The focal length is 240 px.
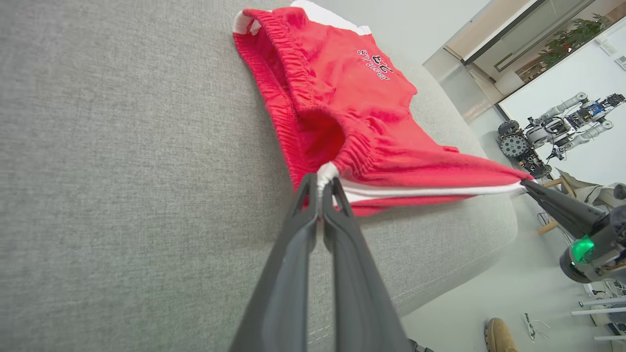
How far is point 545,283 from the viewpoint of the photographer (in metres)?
1.258

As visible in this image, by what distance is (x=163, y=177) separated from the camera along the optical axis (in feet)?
0.422

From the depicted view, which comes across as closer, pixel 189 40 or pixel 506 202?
pixel 189 40

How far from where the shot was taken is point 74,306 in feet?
0.306

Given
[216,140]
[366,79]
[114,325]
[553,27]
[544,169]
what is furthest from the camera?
[553,27]

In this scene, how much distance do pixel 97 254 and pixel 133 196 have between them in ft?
0.097

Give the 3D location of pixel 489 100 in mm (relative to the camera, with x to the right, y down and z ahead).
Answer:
(2533, -972, 3357)

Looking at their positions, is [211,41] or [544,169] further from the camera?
[544,169]

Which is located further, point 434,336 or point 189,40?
point 434,336

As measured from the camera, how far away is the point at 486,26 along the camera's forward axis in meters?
3.162

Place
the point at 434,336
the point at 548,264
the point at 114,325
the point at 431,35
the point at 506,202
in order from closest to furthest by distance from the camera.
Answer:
the point at 114,325, the point at 506,202, the point at 434,336, the point at 431,35, the point at 548,264

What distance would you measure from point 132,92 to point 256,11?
4.65 inches

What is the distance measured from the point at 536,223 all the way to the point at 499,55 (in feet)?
10.007

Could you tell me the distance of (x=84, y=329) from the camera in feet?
0.306

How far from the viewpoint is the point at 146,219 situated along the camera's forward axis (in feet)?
0.388

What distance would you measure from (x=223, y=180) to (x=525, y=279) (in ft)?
5.236

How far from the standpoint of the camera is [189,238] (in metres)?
0.126

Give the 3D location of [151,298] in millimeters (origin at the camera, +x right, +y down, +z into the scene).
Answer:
(-77, 63, 109)

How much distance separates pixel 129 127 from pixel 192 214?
60 mm

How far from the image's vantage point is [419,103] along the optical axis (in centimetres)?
39.9

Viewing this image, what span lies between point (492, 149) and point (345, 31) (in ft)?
8.213

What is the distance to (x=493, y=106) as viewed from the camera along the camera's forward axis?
3.260 meters

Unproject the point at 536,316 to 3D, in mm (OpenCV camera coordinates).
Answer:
(1007, 675, 1013)
